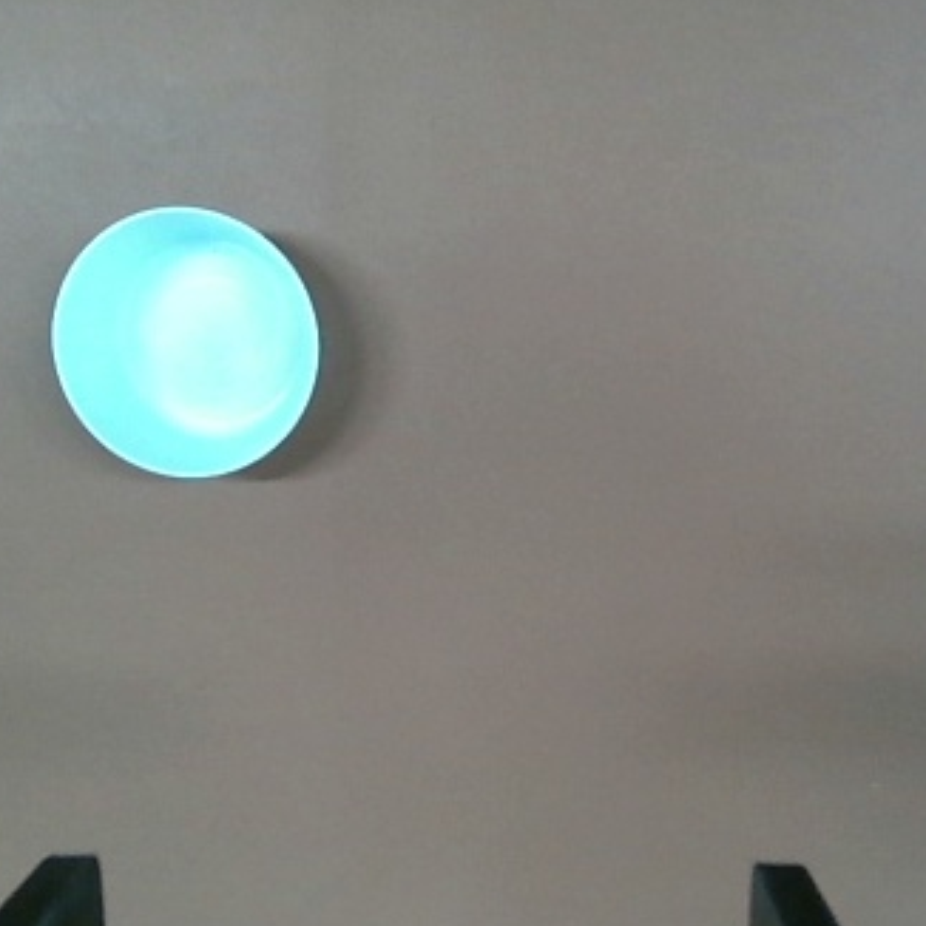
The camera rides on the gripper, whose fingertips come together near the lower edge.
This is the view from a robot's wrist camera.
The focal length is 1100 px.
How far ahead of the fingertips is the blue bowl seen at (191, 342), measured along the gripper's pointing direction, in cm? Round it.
37
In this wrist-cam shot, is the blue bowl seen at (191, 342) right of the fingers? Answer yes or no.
no
